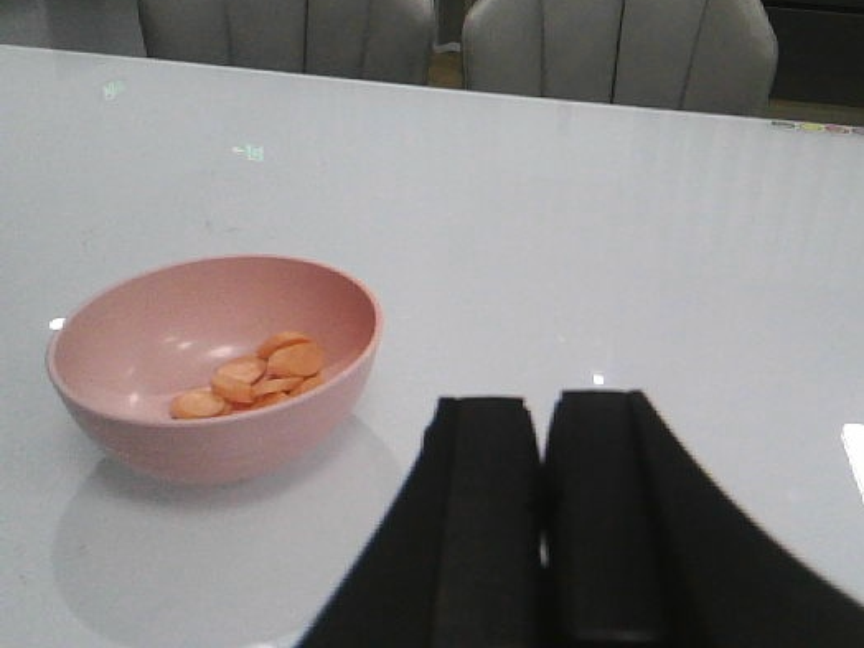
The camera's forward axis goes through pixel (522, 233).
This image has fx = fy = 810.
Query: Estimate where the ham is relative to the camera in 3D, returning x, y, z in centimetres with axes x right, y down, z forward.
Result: [-12.8, 6.8, 38.7]
